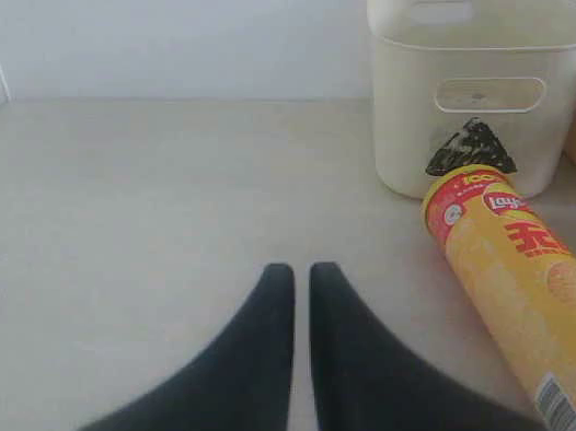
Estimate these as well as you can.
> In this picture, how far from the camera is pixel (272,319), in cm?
9.0 centimeters
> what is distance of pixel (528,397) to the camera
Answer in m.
0.304 meters
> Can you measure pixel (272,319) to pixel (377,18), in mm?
513 millimeters
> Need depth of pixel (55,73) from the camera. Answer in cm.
69.3 centimeters
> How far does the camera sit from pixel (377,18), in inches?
21.4 inches
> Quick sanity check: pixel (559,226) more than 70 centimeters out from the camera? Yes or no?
no
